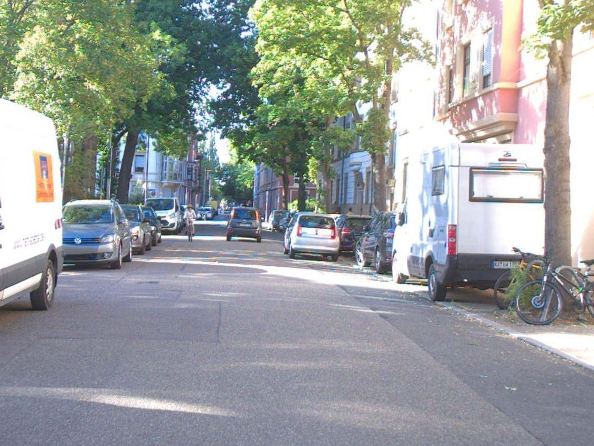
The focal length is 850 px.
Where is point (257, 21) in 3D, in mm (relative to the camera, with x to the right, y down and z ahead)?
(-1407, -6847, 30221)

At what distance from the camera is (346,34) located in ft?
87.7

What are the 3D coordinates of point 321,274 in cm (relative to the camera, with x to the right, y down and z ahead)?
(60, 120, 2098)

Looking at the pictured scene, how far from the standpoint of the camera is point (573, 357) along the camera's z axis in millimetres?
10278

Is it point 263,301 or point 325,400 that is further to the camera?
point 263,301

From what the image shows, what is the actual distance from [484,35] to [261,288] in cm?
1364

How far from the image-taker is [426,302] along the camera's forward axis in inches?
634

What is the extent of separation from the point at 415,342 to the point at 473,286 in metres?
6.63

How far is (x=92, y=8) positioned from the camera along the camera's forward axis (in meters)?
24.0

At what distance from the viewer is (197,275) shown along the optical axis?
1840 centimetres

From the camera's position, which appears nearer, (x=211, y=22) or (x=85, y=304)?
(x=85, y=304)

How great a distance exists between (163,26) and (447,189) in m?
40.2

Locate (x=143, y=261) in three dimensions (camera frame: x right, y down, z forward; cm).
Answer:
(-410, 97, 2256)

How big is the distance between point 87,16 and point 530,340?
16.4 m

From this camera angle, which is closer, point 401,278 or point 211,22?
point 401,278

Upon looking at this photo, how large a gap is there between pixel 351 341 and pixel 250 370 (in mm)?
2506

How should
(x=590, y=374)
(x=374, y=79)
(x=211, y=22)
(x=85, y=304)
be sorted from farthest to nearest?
(x=211, y=22) > (x=374, y=79) > (x=85, y=304) > (x=590, y=374)

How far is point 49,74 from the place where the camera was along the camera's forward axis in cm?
2350

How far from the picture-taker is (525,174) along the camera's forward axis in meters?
15.5

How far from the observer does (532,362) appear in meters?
9.80

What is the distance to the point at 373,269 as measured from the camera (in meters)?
24.1

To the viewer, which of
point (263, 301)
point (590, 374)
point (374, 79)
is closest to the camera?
point (590, 374)

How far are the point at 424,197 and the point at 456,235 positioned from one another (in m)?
2.26
